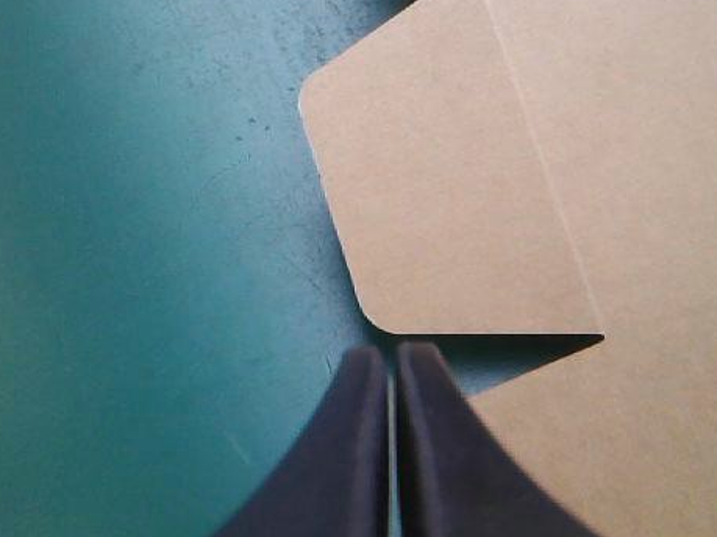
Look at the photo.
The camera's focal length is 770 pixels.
From the camera, how far is the spot at pixel <655, 83> in centimeters?
Answer:
32.9
Determine whether the spot at pixel <64, 170> is positioned at a distance of less than 60 cm from the camera. Reply YES or NO.
Answer:
YES
Is the separation between the spot at pixel <422, 359> and the camera under 5 cm? Reply YES or NO.
Answer:
NO
Estimate the camera's range to the spot at pixel <144, 49>. Report lengths in centimeters.
Answer:
45.4
Tell me the distance from the viewpoint to the spot at pixel <13, 294>. Report lengths in centimeters.
Answer:
40.1
how far apart the spot at pixel <30, 116> and the spot at pixel <96, 135>
Report lengths in centimeters.
Answer:
4.1
Give the 3D distance separating the spot at pixel <422, 359> and the spot at pixel <655, 83>. Report lengths in centimeters.
Answer:
26.5
how about the spot at pixel <96, 135>, is it farther than 100 cm from the camera
Reply YES or NO.
Answer:
NO
